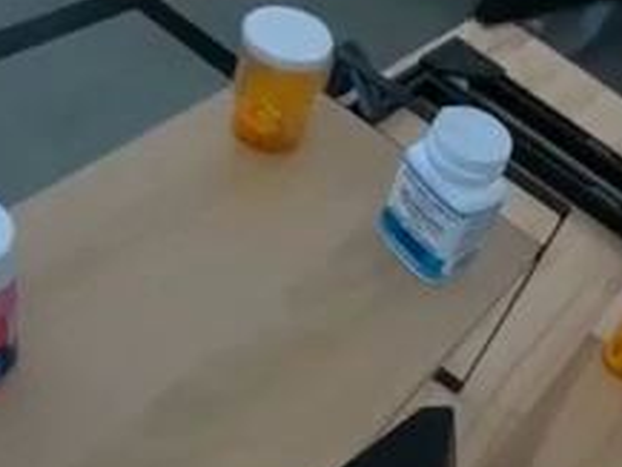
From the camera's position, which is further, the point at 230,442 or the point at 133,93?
the point at 133,93

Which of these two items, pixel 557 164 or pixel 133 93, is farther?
pixel 133 93

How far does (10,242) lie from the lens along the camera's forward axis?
0.357m

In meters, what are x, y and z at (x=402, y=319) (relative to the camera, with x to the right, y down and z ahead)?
(0.046, 0.043, 0.462)

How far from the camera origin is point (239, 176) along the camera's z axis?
507mm

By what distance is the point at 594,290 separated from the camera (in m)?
0.721

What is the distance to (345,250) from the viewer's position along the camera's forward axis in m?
0.487

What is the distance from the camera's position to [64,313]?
1.399ft

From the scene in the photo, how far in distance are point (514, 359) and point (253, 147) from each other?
0.841 feet

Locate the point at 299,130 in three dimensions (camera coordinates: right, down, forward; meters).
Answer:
(-0.004, -0.056, 0.523)

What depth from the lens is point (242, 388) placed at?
0.418m

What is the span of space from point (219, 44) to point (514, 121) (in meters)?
1.443

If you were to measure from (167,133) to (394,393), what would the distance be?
0.619ft

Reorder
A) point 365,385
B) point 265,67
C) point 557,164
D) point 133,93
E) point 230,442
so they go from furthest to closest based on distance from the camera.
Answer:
point 133,93
point 557,164
point 265,67
point 365,385
point 230,442

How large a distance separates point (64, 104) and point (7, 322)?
163.4 centimetres

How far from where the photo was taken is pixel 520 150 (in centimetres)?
80.6

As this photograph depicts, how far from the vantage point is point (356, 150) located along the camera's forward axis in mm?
543

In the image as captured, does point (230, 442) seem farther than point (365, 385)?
No

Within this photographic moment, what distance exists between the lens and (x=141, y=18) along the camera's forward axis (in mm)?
2182

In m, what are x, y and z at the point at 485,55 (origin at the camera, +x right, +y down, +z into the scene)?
(0.164, -0.166, 0.867)

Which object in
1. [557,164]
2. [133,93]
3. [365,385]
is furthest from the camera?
[133,93]

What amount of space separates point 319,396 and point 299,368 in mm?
17

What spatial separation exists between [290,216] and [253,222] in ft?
0.065
